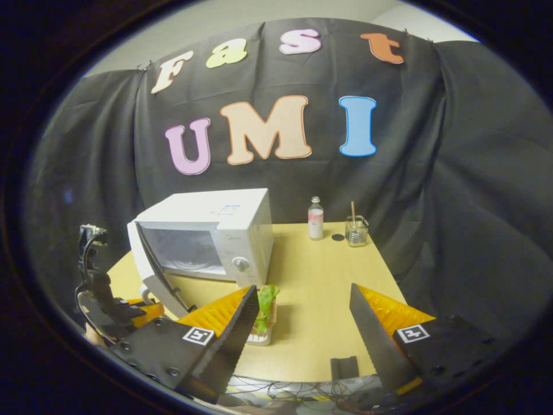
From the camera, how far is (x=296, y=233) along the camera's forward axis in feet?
2.580

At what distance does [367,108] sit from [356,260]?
66.9 cm

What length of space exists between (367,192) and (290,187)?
33.8 cm

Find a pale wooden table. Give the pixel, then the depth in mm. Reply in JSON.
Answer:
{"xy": [314, 323], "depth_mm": 360}

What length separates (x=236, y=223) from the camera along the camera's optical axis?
421 mm

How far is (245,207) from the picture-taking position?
0.512m

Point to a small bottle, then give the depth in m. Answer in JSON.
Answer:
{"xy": [315, 218], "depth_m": 0.688}

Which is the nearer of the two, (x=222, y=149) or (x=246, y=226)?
(x=246, y=226)

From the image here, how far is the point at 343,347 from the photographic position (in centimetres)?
27.3

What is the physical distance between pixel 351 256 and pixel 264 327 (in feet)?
1.396

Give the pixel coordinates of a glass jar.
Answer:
(356, 230)

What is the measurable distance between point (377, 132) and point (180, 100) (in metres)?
0.945

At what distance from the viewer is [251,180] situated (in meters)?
0.805

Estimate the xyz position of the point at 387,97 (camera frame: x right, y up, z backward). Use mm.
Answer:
(432, 531, -520)

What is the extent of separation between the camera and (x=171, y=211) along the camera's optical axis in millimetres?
535

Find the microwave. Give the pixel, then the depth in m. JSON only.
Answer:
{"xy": [222, 230], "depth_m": 0.408}

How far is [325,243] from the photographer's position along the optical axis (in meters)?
0.689

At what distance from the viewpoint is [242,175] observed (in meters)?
0.800

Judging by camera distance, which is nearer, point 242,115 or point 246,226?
point 246,226

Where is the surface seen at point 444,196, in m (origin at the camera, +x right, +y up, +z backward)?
(0.720, 0.062, -0.544)

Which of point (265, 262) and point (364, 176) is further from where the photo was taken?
point (364, 176)
